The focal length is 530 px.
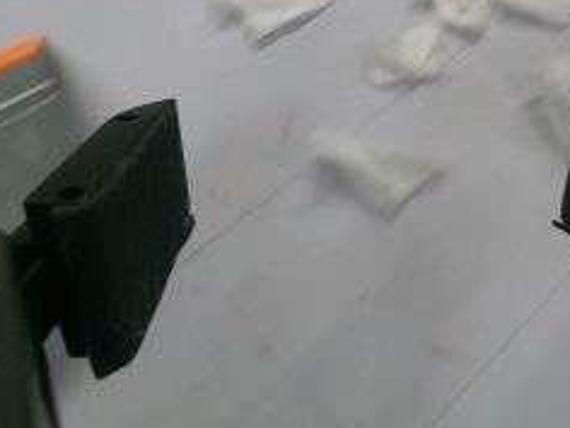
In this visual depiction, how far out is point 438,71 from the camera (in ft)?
0.691

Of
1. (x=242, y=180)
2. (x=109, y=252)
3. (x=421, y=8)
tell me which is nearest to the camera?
(x=109, y=252)

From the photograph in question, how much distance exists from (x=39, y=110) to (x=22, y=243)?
0.542 feet

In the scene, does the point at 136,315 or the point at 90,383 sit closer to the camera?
the point at 136,315

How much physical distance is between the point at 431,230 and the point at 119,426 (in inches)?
4.58

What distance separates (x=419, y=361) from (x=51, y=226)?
0.400ft

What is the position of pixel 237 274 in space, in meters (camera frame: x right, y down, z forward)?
(-0.015, 0.020, 0.183)

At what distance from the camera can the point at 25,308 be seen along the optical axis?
0.069 m

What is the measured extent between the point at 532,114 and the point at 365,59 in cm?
7.3

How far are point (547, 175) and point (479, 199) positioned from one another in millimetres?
28

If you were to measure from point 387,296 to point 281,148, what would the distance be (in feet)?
0.232

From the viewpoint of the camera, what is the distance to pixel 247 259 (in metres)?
0.185

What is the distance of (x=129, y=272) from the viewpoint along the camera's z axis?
0.085 metres

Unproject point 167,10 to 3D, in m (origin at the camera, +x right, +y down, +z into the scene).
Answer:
(-0.054, -0.094, 0.244)

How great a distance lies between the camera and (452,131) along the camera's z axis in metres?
0.198

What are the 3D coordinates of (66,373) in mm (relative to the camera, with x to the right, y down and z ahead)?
(-68, 50, 176)

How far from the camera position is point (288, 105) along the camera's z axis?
21.3cm

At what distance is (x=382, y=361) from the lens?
6.45 inches

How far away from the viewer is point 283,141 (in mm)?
206

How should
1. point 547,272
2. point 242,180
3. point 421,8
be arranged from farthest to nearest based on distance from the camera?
point 421,8
point 242,180
point 547,272

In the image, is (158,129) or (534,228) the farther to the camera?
(534,228)

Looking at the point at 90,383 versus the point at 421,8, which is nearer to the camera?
the point at 90,383

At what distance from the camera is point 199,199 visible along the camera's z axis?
0.651ft
